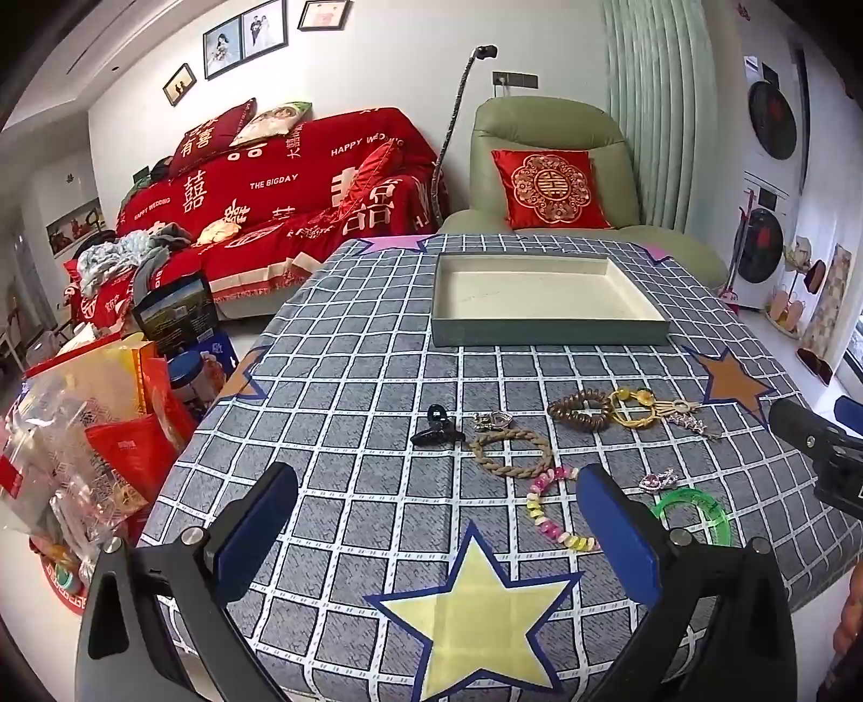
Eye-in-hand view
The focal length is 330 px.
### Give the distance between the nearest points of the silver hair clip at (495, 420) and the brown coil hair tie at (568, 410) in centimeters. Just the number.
3.3

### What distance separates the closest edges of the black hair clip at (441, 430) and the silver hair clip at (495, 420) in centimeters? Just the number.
1.7

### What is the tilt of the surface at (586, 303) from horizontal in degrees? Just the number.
1

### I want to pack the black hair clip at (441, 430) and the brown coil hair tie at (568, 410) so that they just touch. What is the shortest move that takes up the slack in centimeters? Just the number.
7.6

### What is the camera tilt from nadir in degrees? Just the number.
54

